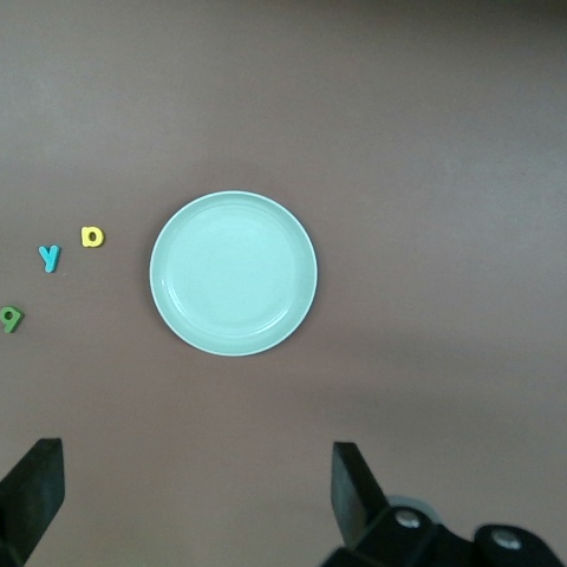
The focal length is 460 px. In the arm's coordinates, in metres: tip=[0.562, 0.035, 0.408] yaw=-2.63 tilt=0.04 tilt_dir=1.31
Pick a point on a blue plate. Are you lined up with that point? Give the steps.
Blue plate: at (233, 260)
Going straight down, the gripper lands at: (229, 286)
Offset right in the image ~ 0.006 m
Offset up in the image ~ 0.032 m
Image right, in the arm's axes = (cos(yaw), sin(yaw)) = (cos(-2.63), sin(-2.63)) = (-0.872, -0.490)
Image up, in the arm's axes = (-sin(yaw), cos(yaw)) = (0.490, -0.872)
Move = offset right * image right + offset up * image up = 0.006 * (-0.872, -0.490) + 0.032 * (0.490, -0.872) = (0.010, -0.031) m
Target = tip + move = (0.562, 0.035) + (0.010, -0.031) = (0.572, 0.004) m
Distance to move = sqrt(0.010**2 + (-0.031)**2) = 0.033 m
Lined up (within 0.02 m)? 0.033 >= 0.02, so no
